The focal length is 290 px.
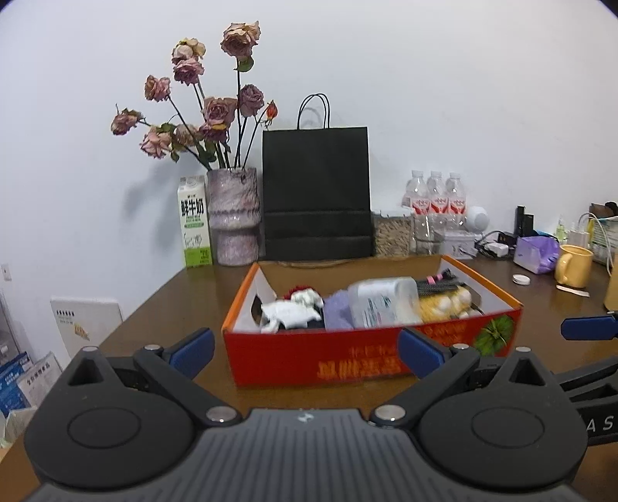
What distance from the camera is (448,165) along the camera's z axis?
760 mm

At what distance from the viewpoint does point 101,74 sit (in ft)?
2.137

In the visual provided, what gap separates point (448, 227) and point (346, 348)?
620 millimetres

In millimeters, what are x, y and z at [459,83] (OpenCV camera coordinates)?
(475, -543, 684)

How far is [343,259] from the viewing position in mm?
708

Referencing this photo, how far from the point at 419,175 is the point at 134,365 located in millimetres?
797

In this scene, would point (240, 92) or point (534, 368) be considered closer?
point (534, 368)

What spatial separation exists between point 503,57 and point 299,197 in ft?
2.939

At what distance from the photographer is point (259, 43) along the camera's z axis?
2.161ft

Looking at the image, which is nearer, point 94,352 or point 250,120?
point 94,352

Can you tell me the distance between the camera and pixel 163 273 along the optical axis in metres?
0.845

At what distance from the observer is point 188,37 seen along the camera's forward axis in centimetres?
64.0

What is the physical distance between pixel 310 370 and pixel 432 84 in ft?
2.772

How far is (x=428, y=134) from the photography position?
736 mm

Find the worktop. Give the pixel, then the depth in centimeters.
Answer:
(185, 309), 47.9 centimeters

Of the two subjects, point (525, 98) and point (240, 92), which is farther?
point (525, 98)

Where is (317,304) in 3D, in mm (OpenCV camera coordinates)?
(14, 61, 376)

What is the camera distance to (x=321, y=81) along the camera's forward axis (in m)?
0.697
